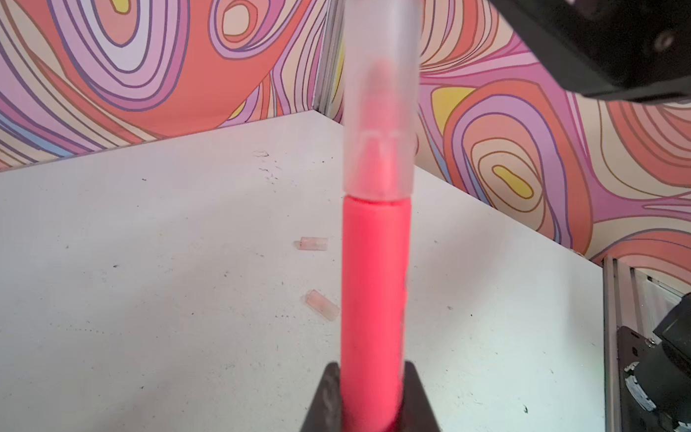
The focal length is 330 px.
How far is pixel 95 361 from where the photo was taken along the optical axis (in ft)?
0.942

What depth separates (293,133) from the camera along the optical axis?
2.338 feet

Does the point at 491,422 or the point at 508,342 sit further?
the point at 508,342

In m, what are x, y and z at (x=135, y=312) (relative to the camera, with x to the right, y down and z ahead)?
(-0.194, 0.083, 0.327)

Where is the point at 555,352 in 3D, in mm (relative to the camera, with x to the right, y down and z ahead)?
(250, 150, 388)

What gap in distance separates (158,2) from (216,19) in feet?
0.327

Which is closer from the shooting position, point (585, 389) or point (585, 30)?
point (585, 30)

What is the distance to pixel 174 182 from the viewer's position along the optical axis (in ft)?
1.618

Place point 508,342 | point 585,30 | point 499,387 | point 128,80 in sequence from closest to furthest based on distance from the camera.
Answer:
point 585,30, point 499,387, point 508,342, point 128,80

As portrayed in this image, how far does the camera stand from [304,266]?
41.5 centimetres

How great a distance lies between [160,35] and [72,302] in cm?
40.1

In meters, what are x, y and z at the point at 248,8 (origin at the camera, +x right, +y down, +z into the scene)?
(-0.181, -0.369, 0.618)

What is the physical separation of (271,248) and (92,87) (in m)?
0.354

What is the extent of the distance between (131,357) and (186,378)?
5.0 centimetres

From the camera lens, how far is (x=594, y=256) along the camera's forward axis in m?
0.614

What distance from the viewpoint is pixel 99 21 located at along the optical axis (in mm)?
462

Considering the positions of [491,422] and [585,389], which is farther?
[585,389]

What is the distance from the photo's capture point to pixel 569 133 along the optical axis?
1.883 ft

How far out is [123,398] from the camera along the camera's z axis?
0.889ft

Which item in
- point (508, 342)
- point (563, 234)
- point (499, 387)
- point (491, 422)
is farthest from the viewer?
point (563, 234)

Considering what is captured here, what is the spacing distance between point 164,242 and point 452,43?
612 mm

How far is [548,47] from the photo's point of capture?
0.303 feet

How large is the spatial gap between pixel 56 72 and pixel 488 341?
64.0 cm
